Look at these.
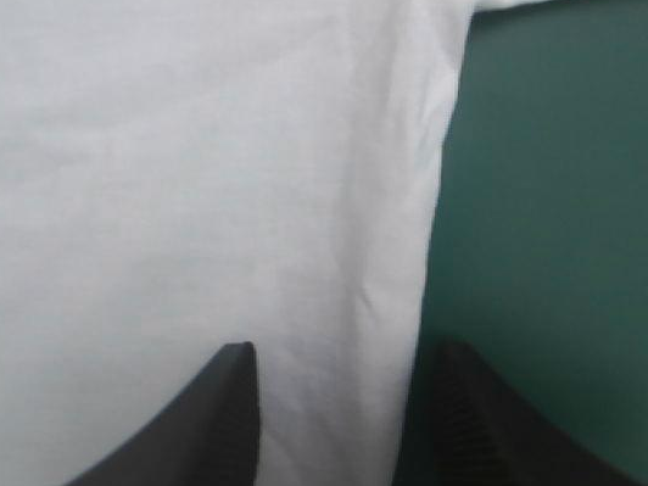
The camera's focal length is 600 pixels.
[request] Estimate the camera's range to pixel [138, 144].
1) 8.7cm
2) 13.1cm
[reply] 2
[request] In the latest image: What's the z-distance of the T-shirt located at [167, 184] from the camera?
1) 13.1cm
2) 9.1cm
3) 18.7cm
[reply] 1
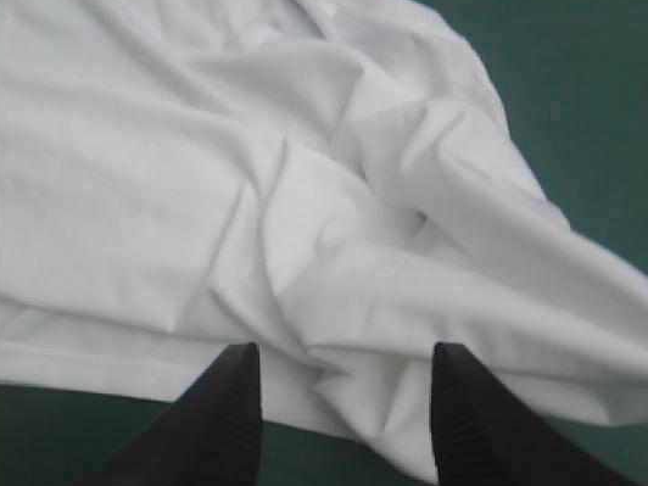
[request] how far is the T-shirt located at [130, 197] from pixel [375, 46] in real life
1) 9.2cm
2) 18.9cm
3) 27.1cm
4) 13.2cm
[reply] 2
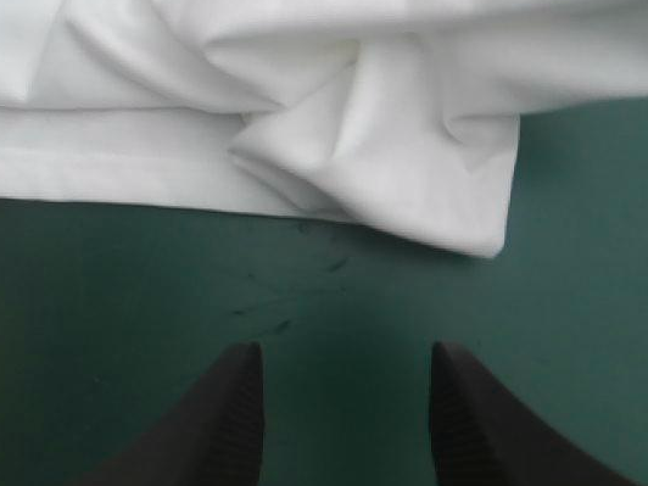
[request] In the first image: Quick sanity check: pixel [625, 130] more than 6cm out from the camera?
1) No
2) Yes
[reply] 2
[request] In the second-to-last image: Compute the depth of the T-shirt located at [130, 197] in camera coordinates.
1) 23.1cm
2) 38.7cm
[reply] 2
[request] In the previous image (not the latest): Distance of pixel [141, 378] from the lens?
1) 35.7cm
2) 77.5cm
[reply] 1
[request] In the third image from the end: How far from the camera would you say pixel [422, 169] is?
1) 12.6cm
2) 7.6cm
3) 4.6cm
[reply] 1
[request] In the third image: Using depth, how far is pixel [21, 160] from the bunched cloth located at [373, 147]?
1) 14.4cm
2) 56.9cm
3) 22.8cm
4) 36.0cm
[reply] 1
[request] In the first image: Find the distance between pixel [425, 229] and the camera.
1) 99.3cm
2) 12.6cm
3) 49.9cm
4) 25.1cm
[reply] 2
